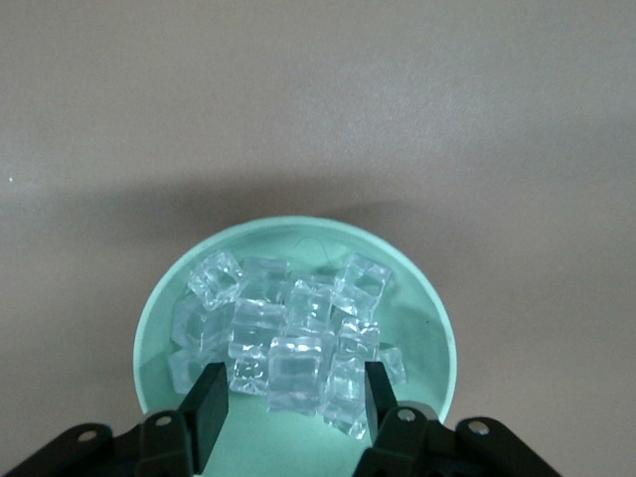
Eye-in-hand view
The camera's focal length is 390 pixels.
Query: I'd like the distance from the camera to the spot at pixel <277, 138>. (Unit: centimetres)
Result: Roughly 19.4 cm from the viewpoint.
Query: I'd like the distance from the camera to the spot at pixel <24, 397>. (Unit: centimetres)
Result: Depth: 22.2 cm.
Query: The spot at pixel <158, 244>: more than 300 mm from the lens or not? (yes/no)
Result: no
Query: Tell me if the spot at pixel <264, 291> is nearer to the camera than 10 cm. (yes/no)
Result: no
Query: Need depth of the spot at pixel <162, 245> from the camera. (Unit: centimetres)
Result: Estimated at 20.5 cm.
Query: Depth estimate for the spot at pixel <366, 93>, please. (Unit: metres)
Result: The depth is 0.190 m.
